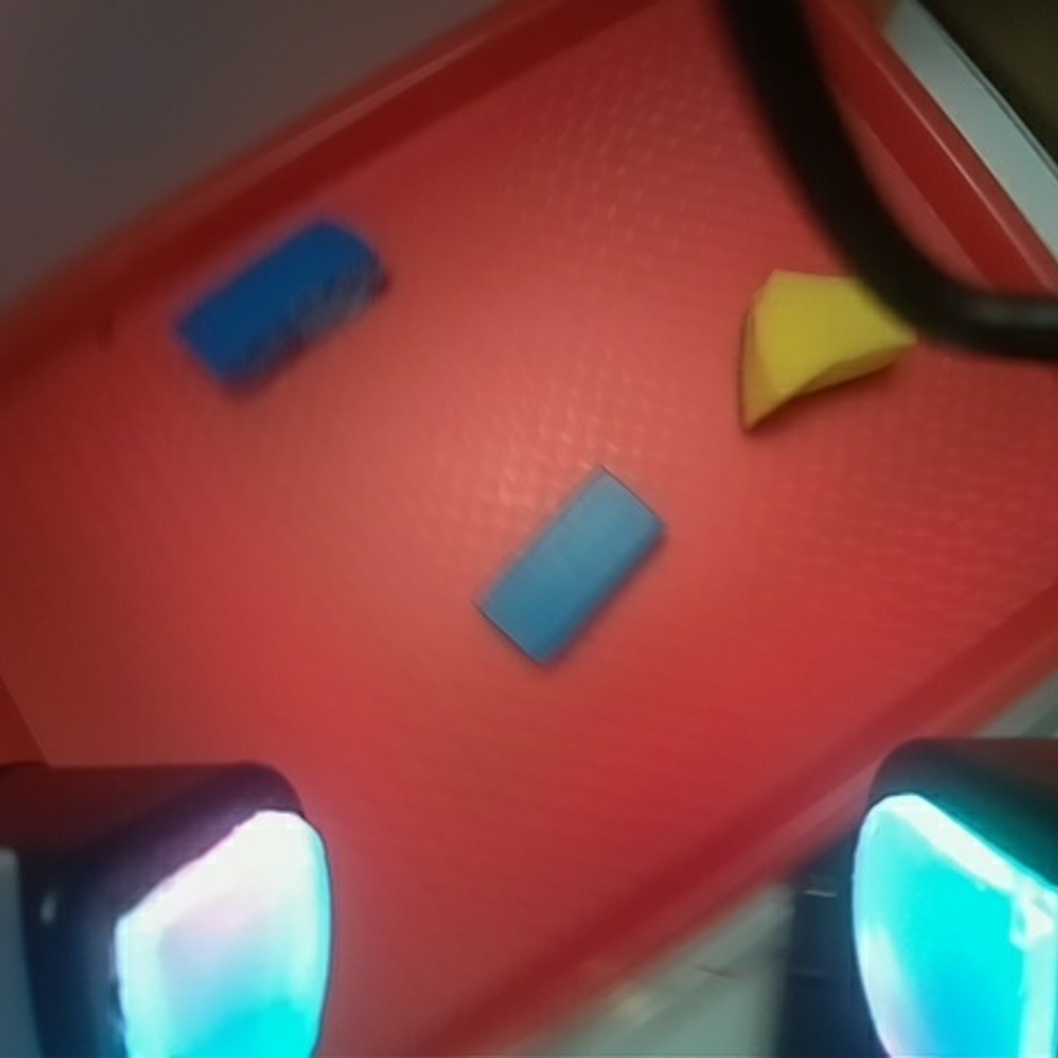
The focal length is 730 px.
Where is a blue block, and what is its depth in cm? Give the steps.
Pixel: (567, 567)
Opposite edges: (510, 638), (637, 498)
Size in pixels = sqrt((637 - 510)^2 + (638 - 498)^2) = 189 px
Real size: about 6.1 cm
Depth = focal length * real size / size in pixels = 730 * 6.1 / 189 = 23.6 cm
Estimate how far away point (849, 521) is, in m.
0.26
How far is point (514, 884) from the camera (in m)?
0.24
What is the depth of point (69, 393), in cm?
26.1
